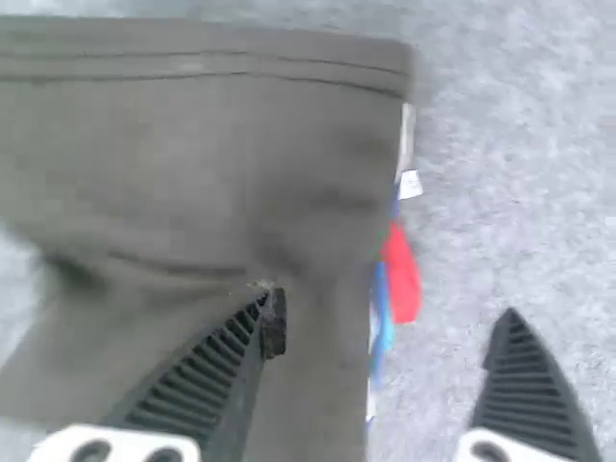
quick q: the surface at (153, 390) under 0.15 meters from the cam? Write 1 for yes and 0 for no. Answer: 1
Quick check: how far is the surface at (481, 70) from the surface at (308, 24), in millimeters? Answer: 112 millimeters
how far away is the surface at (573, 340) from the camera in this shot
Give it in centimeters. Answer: 29.2 centimeters
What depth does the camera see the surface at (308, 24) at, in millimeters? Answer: 254 millimeters
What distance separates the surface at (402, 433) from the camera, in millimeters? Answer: 274 millimeters
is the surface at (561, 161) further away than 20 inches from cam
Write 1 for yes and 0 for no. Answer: 0
